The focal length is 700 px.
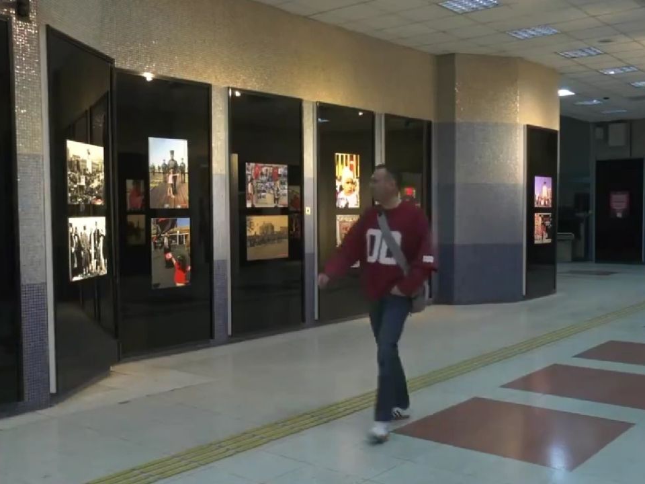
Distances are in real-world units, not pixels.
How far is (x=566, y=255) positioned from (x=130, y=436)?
60.7ft

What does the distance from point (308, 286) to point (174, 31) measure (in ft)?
11.8

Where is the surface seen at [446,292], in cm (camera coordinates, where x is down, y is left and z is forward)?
(83, -203, 1152)

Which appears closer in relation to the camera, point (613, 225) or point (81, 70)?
point (81, 70)

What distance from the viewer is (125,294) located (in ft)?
22.6

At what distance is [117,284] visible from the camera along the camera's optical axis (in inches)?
261

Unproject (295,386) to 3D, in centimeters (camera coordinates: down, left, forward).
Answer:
(124, 23, 596)

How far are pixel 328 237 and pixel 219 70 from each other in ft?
9.04

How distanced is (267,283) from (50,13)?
4196 millimetres

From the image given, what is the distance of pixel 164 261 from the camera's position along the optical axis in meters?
7.26

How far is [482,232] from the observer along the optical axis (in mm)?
11447

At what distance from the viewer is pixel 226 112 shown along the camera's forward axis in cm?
784

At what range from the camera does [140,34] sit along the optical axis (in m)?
6.93

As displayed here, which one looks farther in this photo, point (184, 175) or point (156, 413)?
point (184, 175)

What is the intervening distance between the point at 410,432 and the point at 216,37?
4.99m

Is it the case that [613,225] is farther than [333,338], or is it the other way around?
[613,225]

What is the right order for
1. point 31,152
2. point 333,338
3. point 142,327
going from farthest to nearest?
point 333,338 > point 142,327 > point 31,152

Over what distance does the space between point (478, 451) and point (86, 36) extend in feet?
14.7

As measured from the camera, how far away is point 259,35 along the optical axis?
8261mm

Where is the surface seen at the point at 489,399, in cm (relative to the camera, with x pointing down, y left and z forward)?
(125, -132, 556)

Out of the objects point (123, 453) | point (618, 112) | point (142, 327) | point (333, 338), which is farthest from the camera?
point (618, 112)

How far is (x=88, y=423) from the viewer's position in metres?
4.88

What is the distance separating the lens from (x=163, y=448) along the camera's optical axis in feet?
14.4
